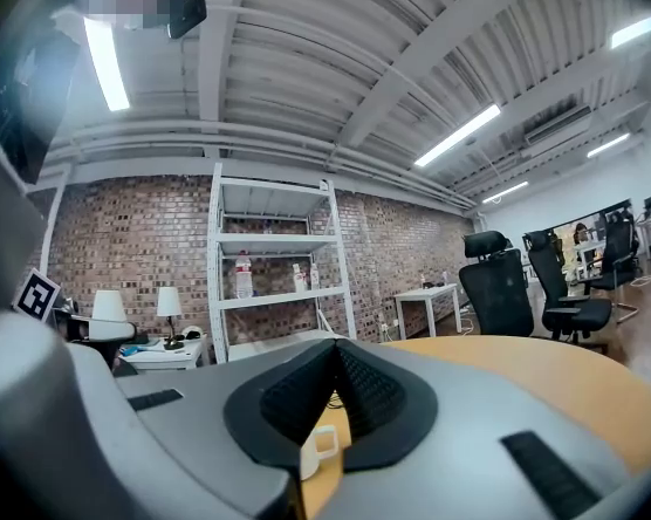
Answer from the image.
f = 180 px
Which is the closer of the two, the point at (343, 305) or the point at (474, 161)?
the point at (343, 305)

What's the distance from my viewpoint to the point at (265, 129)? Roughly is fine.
approximately 1.4m

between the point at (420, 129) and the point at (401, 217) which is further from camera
the point at (401, 217)

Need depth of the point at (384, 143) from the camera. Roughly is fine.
approximately 2.1m

